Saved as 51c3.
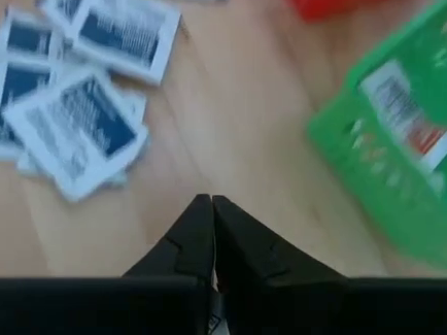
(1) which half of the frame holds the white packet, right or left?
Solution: left
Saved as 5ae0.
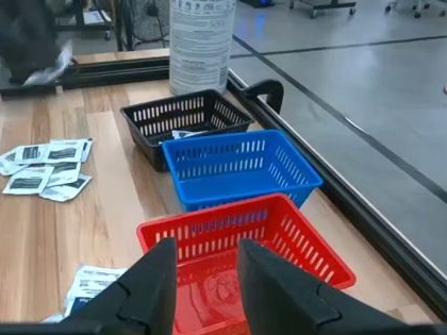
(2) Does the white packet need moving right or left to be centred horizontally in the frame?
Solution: right
